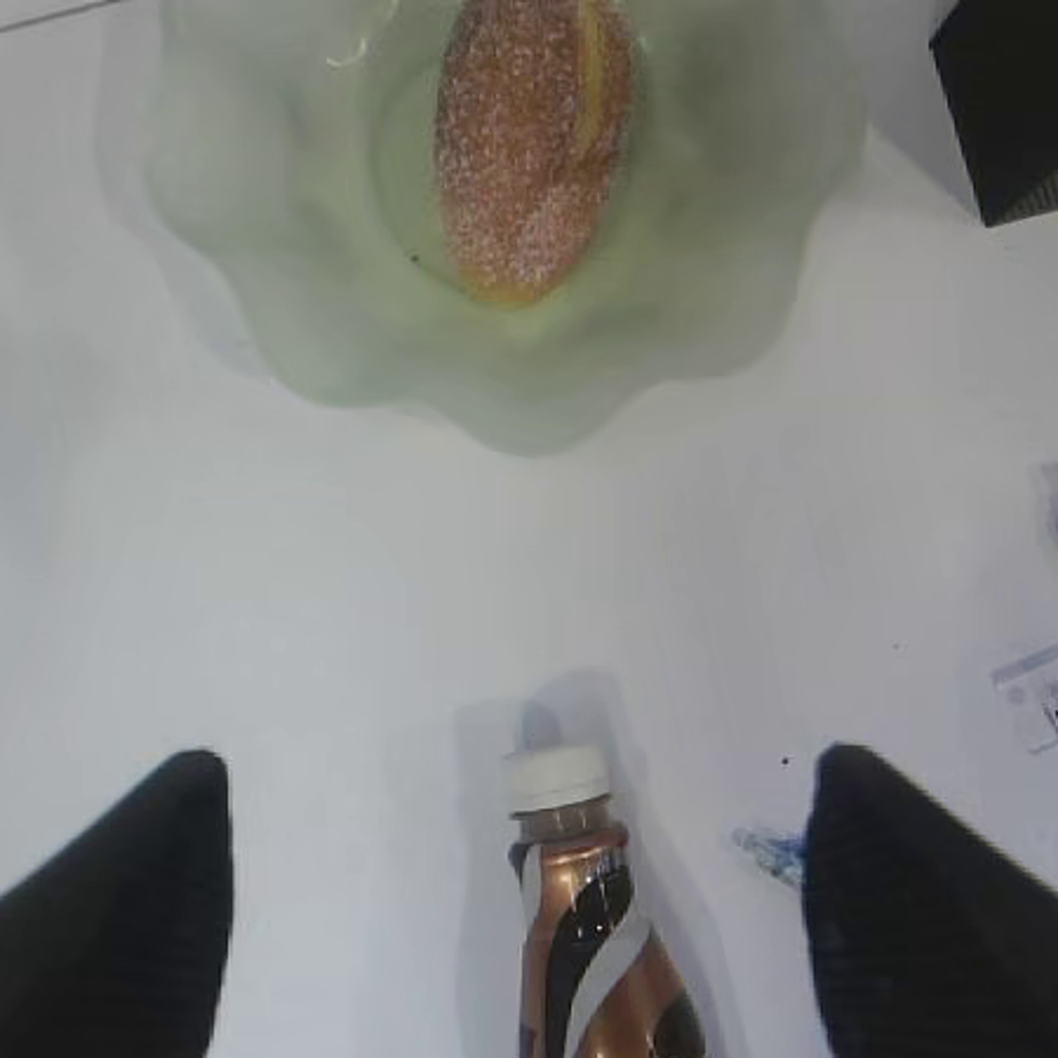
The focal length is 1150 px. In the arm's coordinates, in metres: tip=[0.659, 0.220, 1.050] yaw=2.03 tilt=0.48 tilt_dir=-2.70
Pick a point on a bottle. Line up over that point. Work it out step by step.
Bottle: at (614, 1056)
Going straight down, the gripper lands at: (497, 707)
Error right in the image: about 0.034 m
Error up in the image: about -0.095 m
Image right, in the arm's axes = (cos(yaw), sin(yaw)) = (cos(2.03), sin(2.03)) = (-0.443, 0.896)
Image up, in the arm's axes = (-sin(yaw), cos(yaw)) = (-0.896, -0.443)
Move = error right * image right + error up * image up = 0.034 * (-0.443, 0.896) + (-0.095) * (-0.896, -0.443) = (0.070, 0.073) m
New position = tip + move = (0.659, 0.220) + (0.070, 0.073) = (0.729, 0.293) m
Distance to move = sqrt(0.070^2 + 0.073^2) = 0.101 m
Lined up before moving (within 0.02 m)? 0.101 >= 0.02, so no
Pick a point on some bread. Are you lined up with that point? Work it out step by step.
Bread: at (534, 88)
Going straight down, the gripper lands at: (497, 707)
Error right in the image: about 0.008 m
Error up in the image: about 0.185 m
Image right, in the arm's axes = (cos(yaw), sin(yaw)) = (cos(2.03), sin(2.03)) = (-0.443, 0.896)
Image up, in the arm's axes = (-sin(yaw), cos(yaw)) = (-0.896, -0.443)
Move = error right * image right + error up * image up = 0.008 * (-0.443, 0.896) + 0.185 * (-0.896, -0.443) = (-0.169, -0.075) m
New position = tip + move = (0.659, 0.220) + (-0.169, -0.075) = (0.490, 0.145) m
Distance to move = sqrt((-0.169)^2 + (-0.075)^2) = 0.185 m
Lined up (within 0.02 m)? 0.185 >= 0.02, so no
